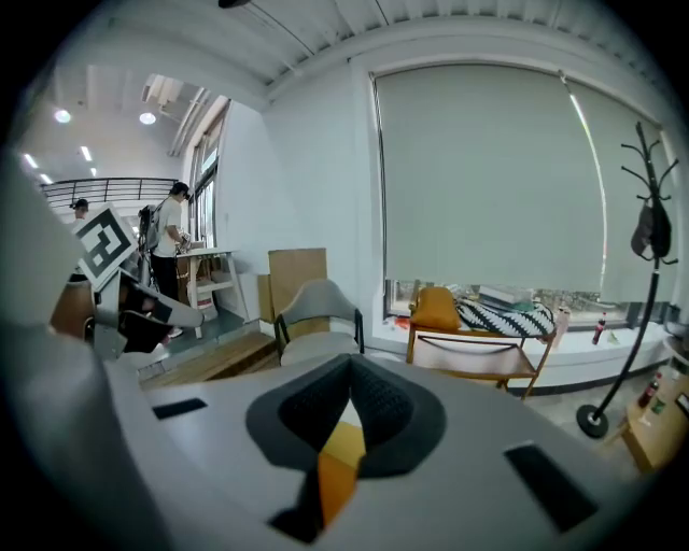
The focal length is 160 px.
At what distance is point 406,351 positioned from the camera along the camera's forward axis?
98.8 cm

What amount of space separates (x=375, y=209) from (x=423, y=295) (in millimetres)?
606

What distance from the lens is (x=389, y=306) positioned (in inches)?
50.55

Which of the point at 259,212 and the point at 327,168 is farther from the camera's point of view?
the point at 259,212

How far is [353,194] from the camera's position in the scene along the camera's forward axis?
973mm

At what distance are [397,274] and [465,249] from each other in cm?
49.1

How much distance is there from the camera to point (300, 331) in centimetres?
132.0

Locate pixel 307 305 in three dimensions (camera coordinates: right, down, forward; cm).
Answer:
(-30.7, 19.3, 108.8)

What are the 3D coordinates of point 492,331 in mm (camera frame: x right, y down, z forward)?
(538, 211, 493)

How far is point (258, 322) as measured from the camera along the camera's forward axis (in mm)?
1542

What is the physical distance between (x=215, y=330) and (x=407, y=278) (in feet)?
5.785

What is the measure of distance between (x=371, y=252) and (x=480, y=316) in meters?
0.660

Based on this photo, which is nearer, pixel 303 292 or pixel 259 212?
pixel 303 292

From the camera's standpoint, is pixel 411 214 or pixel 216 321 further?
pixel 216 321

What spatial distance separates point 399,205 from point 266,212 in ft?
3.838

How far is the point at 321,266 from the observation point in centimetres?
116.4

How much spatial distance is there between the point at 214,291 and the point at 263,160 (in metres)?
1.784

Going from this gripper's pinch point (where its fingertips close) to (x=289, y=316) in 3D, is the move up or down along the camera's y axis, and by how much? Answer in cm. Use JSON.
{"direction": "down", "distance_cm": 19.9}

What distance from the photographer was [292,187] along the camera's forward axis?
1176mm

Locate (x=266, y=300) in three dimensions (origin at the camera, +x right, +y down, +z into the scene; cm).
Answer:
(-84.4, 23.5, 148.9)

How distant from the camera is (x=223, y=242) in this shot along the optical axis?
1.876 m

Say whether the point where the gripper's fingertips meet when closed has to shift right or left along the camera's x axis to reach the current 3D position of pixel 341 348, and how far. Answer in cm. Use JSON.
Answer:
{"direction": "left", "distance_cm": 5.2}

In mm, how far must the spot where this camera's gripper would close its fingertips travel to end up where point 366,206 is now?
964

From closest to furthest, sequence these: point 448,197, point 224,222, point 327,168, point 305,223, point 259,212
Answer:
point 448,197 < point 327,168 < point 305,223 < point 259,212 < point 224,222

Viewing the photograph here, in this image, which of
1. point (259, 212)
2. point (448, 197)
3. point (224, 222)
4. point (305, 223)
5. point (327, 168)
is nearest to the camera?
point (448, 197)

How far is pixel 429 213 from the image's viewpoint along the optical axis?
0.979m

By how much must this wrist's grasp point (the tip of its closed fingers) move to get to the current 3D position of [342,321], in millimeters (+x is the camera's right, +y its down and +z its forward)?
(-61, 276, 1078)
